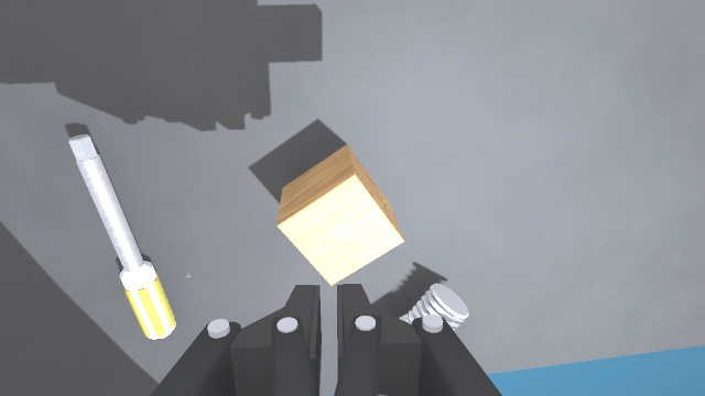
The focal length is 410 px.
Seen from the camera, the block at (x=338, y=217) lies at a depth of 175 millimetres.
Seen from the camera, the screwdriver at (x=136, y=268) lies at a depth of 209 millimetres.
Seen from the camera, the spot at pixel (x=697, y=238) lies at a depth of 252 millimetres.
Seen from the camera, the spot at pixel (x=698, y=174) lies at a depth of 232 millimetres.
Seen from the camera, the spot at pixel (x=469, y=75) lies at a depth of 195 millimetres.
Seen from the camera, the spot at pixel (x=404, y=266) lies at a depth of 241 millimetres.
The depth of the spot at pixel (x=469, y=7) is 181 millimetres.
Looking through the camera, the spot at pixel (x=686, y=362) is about 1425 millimetres away.
